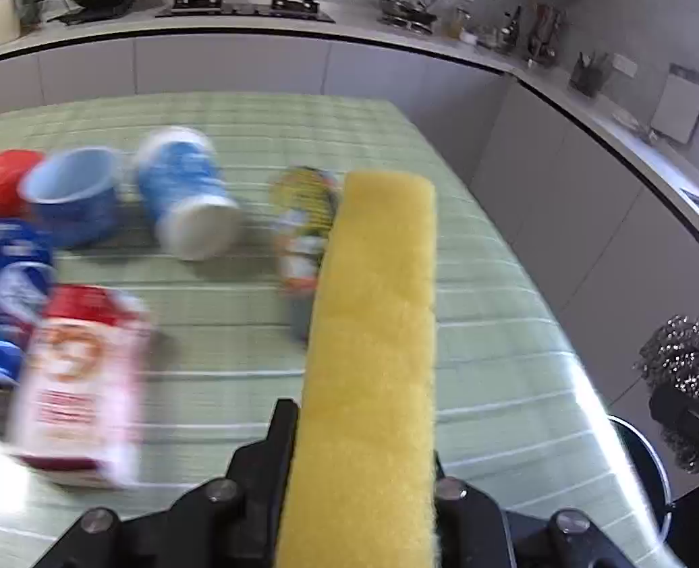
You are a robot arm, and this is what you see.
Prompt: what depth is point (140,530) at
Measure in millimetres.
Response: 65 millimetres.

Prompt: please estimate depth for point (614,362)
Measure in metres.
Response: 1.255 metres.

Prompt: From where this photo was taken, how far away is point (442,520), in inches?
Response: 2.9 inches.

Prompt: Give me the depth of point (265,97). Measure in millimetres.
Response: 534 millimetres.

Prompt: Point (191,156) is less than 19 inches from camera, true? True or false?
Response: True.

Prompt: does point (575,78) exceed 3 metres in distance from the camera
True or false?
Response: False.

